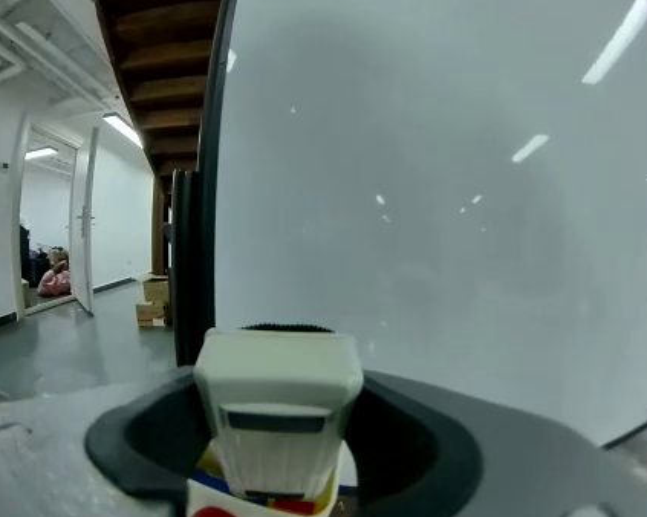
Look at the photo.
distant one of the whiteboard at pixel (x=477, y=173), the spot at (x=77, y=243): spot at (x=77, y=243)
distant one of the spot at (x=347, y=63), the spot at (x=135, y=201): spot at (x=135, y=201)
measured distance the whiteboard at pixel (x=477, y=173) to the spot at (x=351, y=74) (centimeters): 12.3
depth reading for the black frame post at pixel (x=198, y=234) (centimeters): 17.2
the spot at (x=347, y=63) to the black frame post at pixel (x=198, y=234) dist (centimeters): 18.9
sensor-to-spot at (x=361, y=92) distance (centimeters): 15.9
